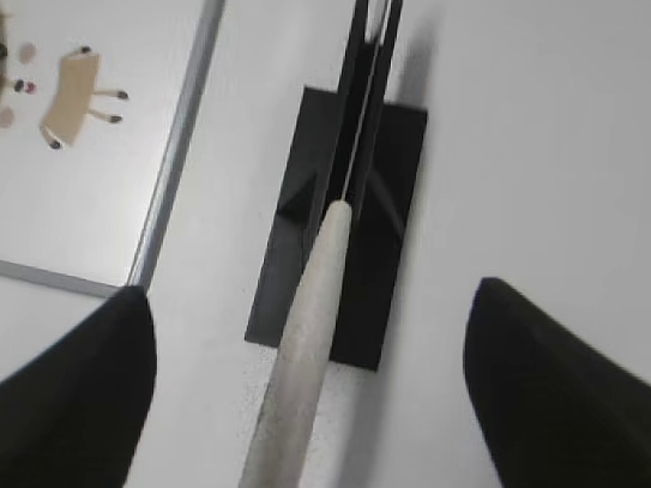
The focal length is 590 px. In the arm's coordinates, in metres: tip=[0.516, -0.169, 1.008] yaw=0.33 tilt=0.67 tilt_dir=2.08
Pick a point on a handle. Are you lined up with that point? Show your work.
Handle: at (303, 337)
Spot straight below the gripper: (360, 338)
Error right in the picture ≈ -0.014 m
Error up in the picture ≈ -0.001 m
Picture right, in the arm's axes = (cos(yaw), sin(yaw)) = (cos(0.33), sin(0.33)) = (0.946, 0.324)
Picture up, in the arm's axes = (-sin(yaw), cos(yaw)) = (-0.324, 0.946)
Move = error right × picture right + error up × picture up = -0.014 × (0.946, 0.324) + (-0.001) × (-0.324, 0.946) = (-0.013, -0.005) m
Goal = tip + move = (0.516, -0.169) + (-0.013, -0.005) = (0.503, -0.174) m
Distance to move = √((-0.013)² + (-0.005)²) = 0.014 m
Lined up (within 0.02 m)? 0.014 < 0.02, so yes
